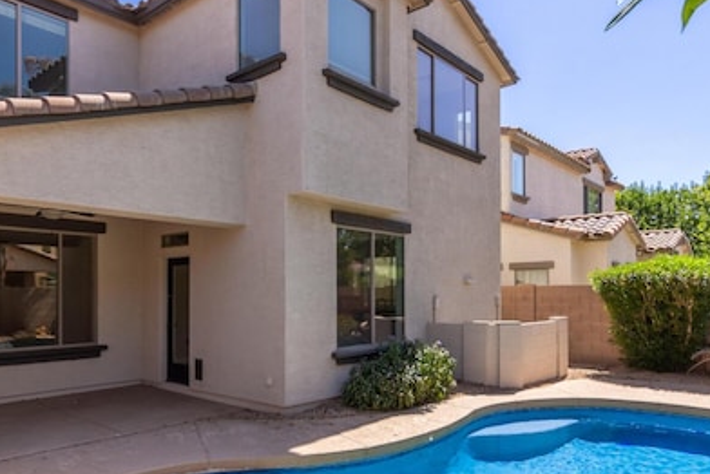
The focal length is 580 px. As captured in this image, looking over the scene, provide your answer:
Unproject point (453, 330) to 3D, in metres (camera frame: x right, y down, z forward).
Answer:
(2.12, 2.06, 12.93)

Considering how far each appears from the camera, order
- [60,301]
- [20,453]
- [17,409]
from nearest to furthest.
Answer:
[20,453]
[17,409]
[60,301]

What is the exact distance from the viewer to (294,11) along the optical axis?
9741mm

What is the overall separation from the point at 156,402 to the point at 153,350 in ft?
6.30

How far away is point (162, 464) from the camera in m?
6.74

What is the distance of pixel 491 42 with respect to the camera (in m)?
15.6

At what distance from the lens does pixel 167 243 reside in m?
11.6

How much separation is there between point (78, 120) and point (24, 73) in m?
3.91

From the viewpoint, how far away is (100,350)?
11233 millimetres

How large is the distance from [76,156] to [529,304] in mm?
13711

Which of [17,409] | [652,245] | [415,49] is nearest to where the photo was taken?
[17,409]

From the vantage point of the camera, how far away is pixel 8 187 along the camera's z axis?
681 centimetres

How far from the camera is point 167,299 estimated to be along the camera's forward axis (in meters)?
11.7

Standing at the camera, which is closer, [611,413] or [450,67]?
[611,413]

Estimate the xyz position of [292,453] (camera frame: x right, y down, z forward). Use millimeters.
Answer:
(-828, 2854, 7439)

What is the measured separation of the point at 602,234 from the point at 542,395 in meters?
11.5

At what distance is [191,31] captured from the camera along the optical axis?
11479mm

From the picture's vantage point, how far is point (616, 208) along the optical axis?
124 feet

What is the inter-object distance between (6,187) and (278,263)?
13.9 ft

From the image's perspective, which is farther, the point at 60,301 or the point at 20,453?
the point at 60,301

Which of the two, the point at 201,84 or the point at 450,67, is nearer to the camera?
the point at 201,84

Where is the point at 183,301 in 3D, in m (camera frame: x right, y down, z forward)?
(-3.46, 1.30, 11.41)

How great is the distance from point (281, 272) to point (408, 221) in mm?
3907
